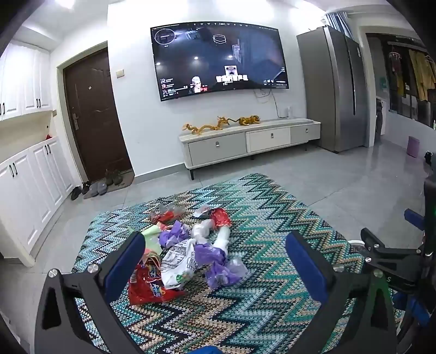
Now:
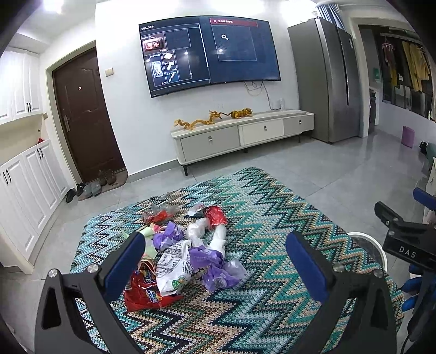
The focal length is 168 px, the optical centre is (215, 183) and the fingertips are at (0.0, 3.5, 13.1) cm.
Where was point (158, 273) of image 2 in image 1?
[163, 268]
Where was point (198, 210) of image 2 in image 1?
[204, 211]
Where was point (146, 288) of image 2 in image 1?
[151, 282]
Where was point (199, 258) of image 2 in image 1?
[204, 254]
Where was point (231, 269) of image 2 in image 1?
[233, 267]
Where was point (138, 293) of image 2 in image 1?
[143, 286]
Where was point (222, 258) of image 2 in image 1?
[225, 256]
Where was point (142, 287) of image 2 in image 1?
[146, 280]
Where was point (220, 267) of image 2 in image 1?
[222, 265]
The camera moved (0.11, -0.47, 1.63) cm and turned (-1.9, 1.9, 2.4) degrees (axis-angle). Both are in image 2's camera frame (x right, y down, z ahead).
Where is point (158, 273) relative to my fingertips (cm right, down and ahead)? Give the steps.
In image 1: (163, 268)
Lens distortion: too large to triangulate
Depth by eye ≈ 20.5 cm
Right of the camera ≈ -8.1 cm
Down from the camera ≈ 12.9 cm
Offset = (right, down, depth) − fingertips = (-8.1, 12.9, 20.5) − (0.0, 3.5, 13.1) = (-8.1, 9.4, 7.4) cm
Would the fingertips close on that exact spot? no
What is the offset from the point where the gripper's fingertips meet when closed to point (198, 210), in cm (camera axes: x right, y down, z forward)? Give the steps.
In image 1: (204, 211)
Lens distortion: small
With the camera's turn undone = (204, 211) rotated by (1.9, -1.9, -2.4) degrees = (200, 206)
Disparity in y = 206 − 210 = -4 px, too small to triangulate
Depth by eye ≈ 35.4 cm
Right of the camera = (x − centre x) × depth ÷ focal length = (198 − 215) × 35.4 ÷ 168 = -3.6 cm
Down from the camera = (y − centre y) × depth ÷ focal length = (210 − 183) × 35.4 ÷ 168 = 5.7 cm
Offset = (right, down, depth) − fingertips = (-3.6, 5.7, 35.4) − (0.0, 3.5, 13.1) = (-3.6, 2.2, 22.3) cm
Would the fingertips close on that exact spot? no
